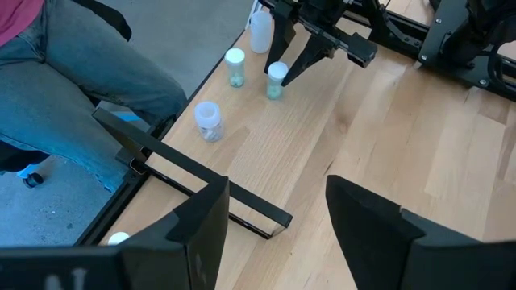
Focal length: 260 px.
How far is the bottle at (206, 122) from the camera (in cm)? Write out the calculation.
True span ≈ 3.0 cm
Edge pixels: (197, 124), (221, 119)
Span in the image = √((221 - 197)² + (124 - 119)²) = 25 px
Distance from the camera = focal length · true span / span in the image = 260 · 3.0 / 25 = 31.2 cm
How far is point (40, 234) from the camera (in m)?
1.10
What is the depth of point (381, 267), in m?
0.07
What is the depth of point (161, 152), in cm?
22.6
